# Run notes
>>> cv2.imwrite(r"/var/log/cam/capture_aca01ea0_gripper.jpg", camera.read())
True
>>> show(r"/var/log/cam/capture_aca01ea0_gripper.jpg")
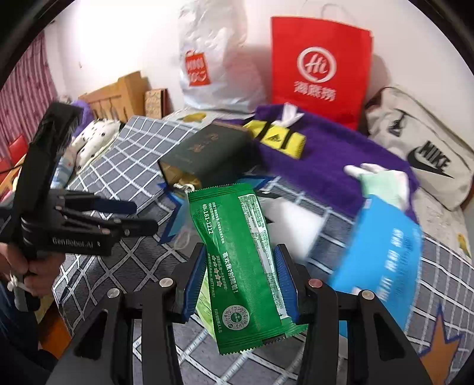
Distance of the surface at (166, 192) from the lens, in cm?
roughly 25.4 cm
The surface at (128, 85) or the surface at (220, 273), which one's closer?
the surface at (220, 273)
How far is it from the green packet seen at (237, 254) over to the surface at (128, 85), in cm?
roughly 96.1 cm
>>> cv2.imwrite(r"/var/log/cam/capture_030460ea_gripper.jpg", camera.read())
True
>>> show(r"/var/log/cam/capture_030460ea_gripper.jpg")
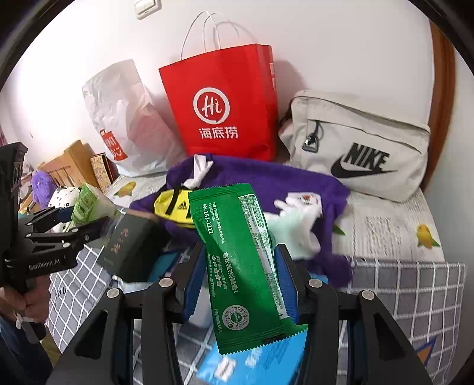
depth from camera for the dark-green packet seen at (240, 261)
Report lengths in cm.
roughly 11.5 cm
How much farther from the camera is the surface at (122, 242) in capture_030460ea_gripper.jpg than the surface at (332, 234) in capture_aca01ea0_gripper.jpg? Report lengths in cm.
3.7 cm
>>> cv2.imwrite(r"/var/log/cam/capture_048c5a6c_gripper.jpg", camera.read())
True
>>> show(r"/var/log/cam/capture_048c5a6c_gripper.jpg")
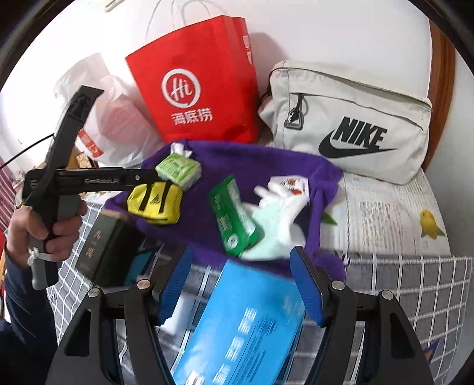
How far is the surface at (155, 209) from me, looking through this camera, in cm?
roughly 28.3 cm
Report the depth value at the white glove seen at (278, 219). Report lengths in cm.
roughly 19.7 cm
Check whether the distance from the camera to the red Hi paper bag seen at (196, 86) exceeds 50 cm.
no
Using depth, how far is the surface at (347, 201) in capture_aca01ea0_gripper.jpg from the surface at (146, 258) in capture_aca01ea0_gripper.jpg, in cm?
roughly 25.3 cm
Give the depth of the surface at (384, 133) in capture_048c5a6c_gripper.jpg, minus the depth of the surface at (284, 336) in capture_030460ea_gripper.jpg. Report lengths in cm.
12.4 cm
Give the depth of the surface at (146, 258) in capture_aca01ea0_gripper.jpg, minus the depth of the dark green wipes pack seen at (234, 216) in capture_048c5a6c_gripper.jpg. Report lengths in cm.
-6.3 cm
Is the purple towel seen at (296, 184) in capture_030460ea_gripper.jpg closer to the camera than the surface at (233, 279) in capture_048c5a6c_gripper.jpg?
no
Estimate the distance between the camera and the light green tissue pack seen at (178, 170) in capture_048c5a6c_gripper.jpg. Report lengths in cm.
roughly 31.0 cm
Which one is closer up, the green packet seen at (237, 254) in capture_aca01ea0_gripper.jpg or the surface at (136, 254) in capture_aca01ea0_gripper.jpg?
the green packet seen at (237, 254) in capture_aca01ea0_gripper.jpg
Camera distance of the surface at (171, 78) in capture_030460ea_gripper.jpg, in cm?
roughly 31.1 cm
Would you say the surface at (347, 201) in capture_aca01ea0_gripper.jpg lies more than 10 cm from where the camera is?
yes
